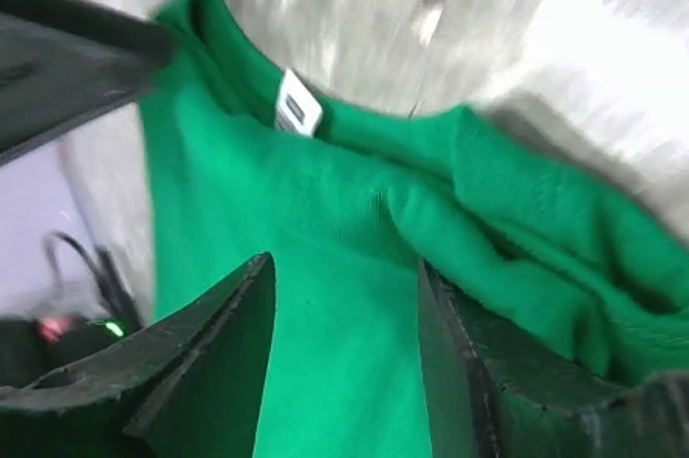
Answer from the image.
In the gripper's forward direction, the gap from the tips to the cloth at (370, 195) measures 1.2 cm.
